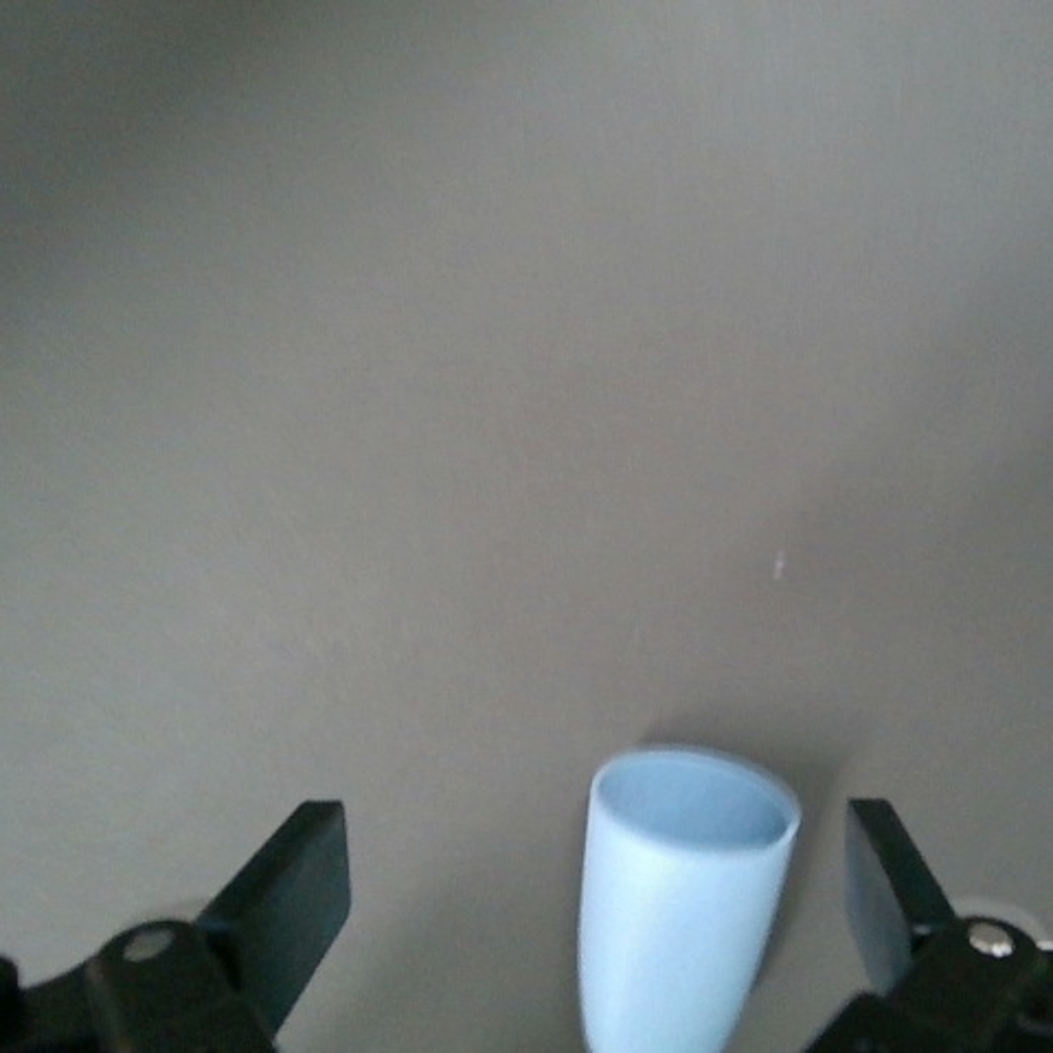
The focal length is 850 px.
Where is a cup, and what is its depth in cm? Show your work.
Position in the image: (685, 913)
Endpoints: (579, 894), (774, 911)
Size in the image = sqrt((774 - 579)^2 + (911 - 894)^2) = 196 px
True size ≈ 6.9 cm
Depth = focal length * true size / size in the image = 850 * 6.9 / 196 = 29.9 cm
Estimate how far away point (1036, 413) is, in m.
0.344
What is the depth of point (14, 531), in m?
0.340
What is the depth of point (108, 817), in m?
0.350
